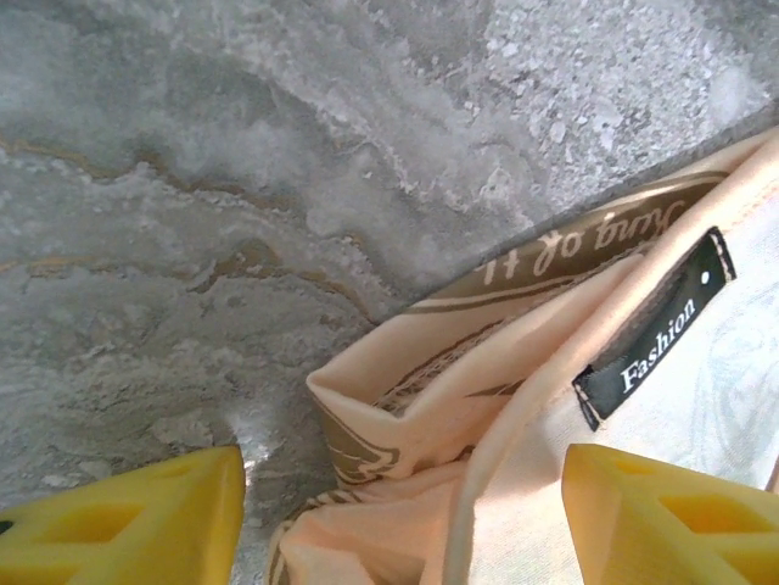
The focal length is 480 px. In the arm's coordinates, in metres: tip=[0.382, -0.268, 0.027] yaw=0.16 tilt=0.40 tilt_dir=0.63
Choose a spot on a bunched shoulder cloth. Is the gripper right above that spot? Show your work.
Bunched shoulder cloth: at (487, 404)
Spot straight below the gripper: (402, 473)
Offset right in the picture ≈ 0.016 m
Offset up in the picture ≈ 0.014 m
Picture right, in the arm's axes = (cos(yaw), sin(yaw)) = (cos(0.16), sin(0.16)) = (0.987, 0.159)
Picture up, in the arm's axes = (-sin(yaw), cos(yaw)) = (-0.159, 0.987)
Move = offset right × picture right + offset up × picture up = 0.016 × (0.987, 0.159) + 0.014 × (-0.159, 0.987) = (0.014, 0.016) m
Goal = tip + move = (0.382, -0.268) + (0.014, 0.016) = (0.396, -0.252) m
Length of the move = √(0.014² + 0.016²) = 0.021 m
Lined up (within 0.02 m)? 0.021 ≥ 0.02, so no
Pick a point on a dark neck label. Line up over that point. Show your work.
Dark neck label: at (657, 329)
Spot straight below the gripper: (402, 473)
Offset right in the picture ≈ 0.056 m
Offset up in the picture ≈ 0.024 m
Picture right, in the arm's axes = (cos(yaw), sin(yaw)) = (cos(0.16), sin(0.16)) = (0.987, 0.159)
Picture up, in the arm's axes = (-sin(yaw), cos(yaw)) = (-0.159, 0.987)
Move = offset right × picture right + offset up × picture up = 0.056 × (0.987, 0.159) + 0.024 × (-0.159, 0.987) = (0.051, 0.033) m
Goal = tip + move = (0.382, -0.268) + (0.051, 0.033) = (0.433, -0.235) m
Length of the move = √(0.051² + 0.033²) = 0.061 m
Already lined up (within 0.02 m)? 0.061 ≥ 0.02, so no
